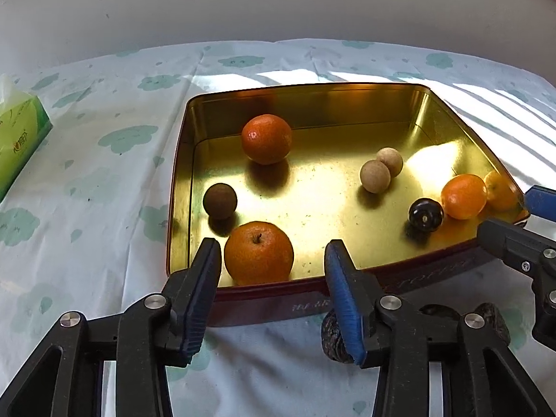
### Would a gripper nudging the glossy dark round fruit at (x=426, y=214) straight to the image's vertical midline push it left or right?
left

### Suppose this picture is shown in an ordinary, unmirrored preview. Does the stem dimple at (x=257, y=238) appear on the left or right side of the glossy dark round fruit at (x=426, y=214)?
left

